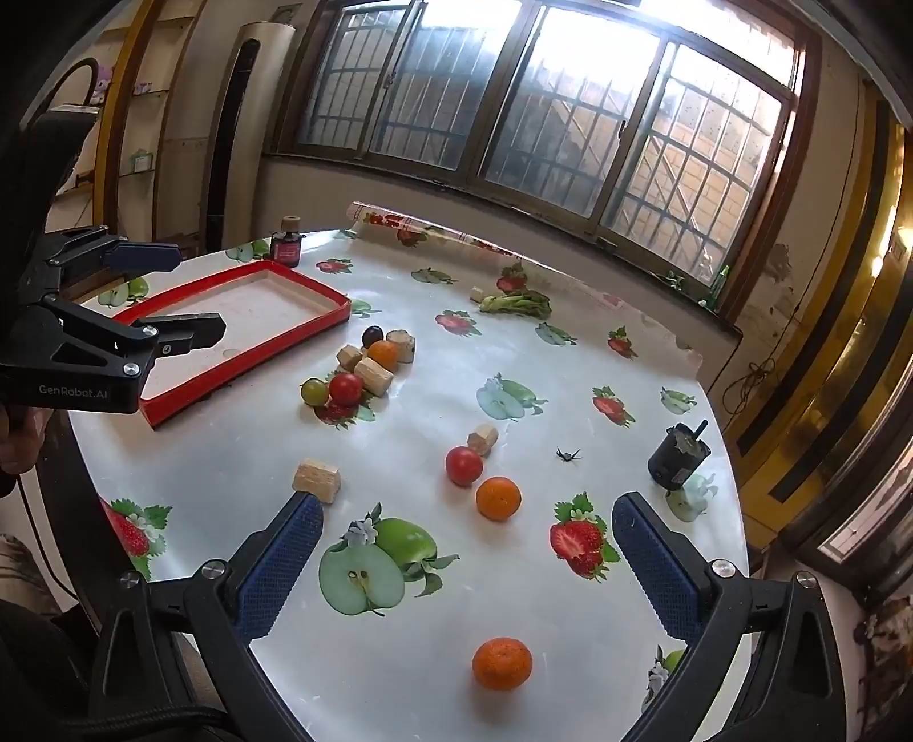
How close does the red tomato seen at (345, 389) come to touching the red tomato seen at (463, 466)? 102 millimetres
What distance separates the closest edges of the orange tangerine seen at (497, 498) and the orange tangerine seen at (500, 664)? 104 millimetres
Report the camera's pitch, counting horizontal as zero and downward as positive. 33 deg
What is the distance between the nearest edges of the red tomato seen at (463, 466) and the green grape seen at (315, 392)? 124 millimetres
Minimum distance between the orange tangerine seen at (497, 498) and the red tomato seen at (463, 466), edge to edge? 13 millimetres
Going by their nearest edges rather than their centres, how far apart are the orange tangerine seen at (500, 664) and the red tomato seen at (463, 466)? 136 millimetres
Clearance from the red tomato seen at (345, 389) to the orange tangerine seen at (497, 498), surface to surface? 142 millimetres
